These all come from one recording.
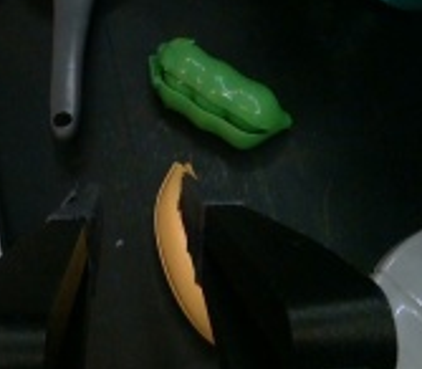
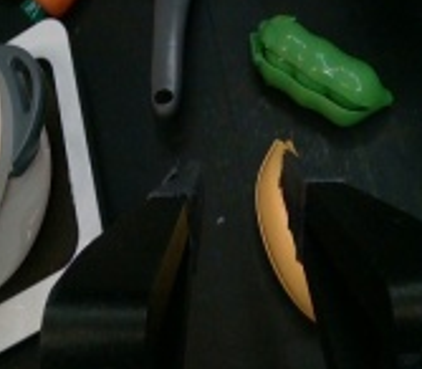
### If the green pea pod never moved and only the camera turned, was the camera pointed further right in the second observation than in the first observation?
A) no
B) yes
A

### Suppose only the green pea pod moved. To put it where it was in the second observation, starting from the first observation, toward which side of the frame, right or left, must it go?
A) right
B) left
A

